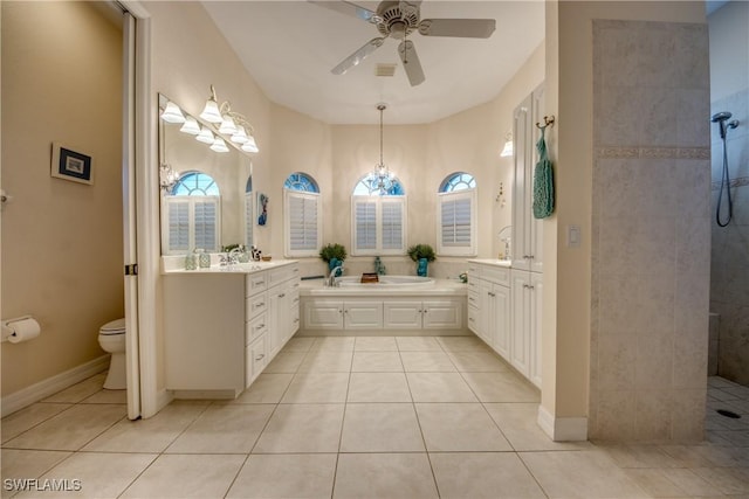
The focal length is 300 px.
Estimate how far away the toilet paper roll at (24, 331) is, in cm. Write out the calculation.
Endpoints: (7, 326), (40, 326)
Actual span ≈ 21.8 cm
Span in the image = 40 − 7 = 33 px
Depth = focal length × actual span ÷ span in the image = 300 × 21.8 ÷ 33 = 198.2 cm
